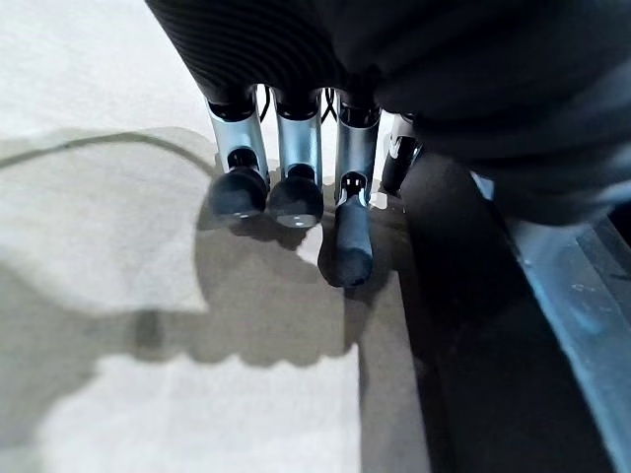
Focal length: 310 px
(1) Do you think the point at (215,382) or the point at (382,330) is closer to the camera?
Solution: The nearer one is the point at (215,382).
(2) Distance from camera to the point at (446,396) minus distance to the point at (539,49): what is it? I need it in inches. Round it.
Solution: It's 2 inches farther away.
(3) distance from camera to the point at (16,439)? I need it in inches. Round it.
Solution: 3 inches from the camera.
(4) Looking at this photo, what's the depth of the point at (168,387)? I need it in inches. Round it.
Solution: Around 3 inches.
